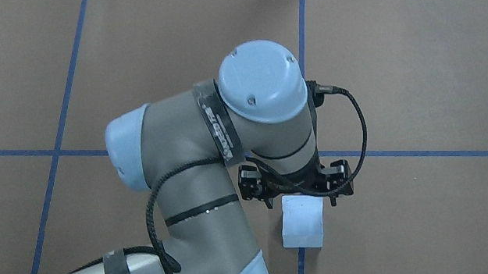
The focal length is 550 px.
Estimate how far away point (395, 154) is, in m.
0.899
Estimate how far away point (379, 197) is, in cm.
87.3
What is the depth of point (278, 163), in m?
0.591
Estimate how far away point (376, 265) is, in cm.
83.1
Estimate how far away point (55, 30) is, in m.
0.978
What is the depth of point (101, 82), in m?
0.941
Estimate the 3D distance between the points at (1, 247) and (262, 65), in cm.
57.9
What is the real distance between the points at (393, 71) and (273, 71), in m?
0.523
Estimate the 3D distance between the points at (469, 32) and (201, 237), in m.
0.709
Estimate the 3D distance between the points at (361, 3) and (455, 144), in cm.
33.3
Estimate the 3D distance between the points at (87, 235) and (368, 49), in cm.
57.0
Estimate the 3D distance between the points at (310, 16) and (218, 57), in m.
0.187
